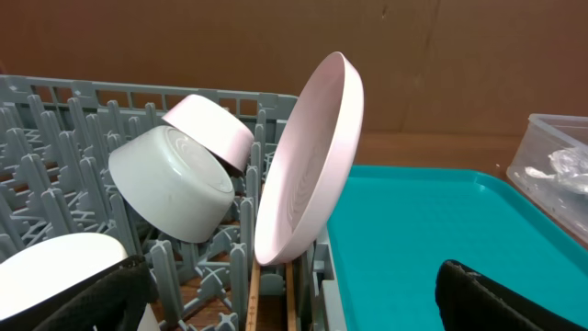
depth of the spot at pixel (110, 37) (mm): 505
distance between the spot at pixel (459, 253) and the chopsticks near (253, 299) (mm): 251
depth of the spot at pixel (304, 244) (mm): 187
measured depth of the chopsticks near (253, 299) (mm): 213
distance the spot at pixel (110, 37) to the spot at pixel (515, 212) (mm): 693
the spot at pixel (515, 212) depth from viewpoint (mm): 415
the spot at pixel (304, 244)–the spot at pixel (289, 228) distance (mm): 74
